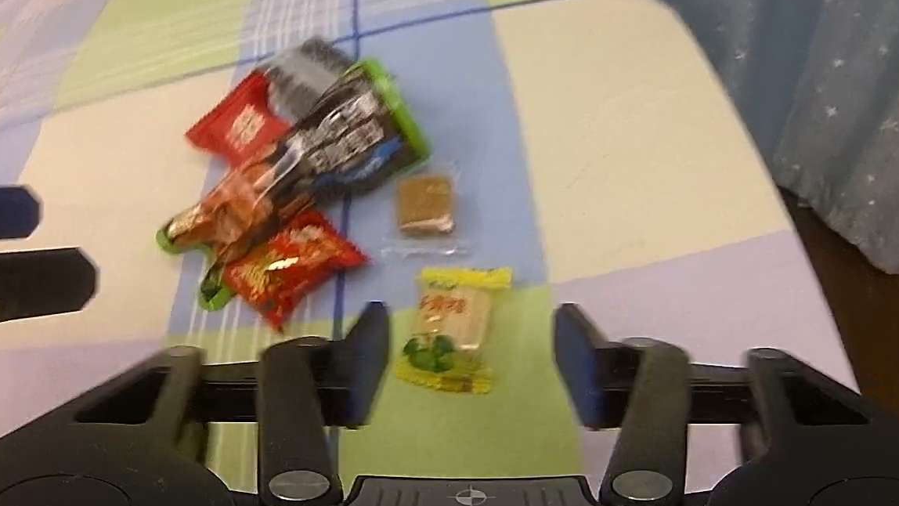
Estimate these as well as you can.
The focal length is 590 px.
**Question:** To slide the red candy at 308,251 to the horizontal centre of the photo, which way should it move, left or right?
a) right
b) left
**Answer:** a

**Question:** Because of the red candy at 308,251, which side of the frame is the risky lane, right or left?
a) left
b) right
**Answer:** a

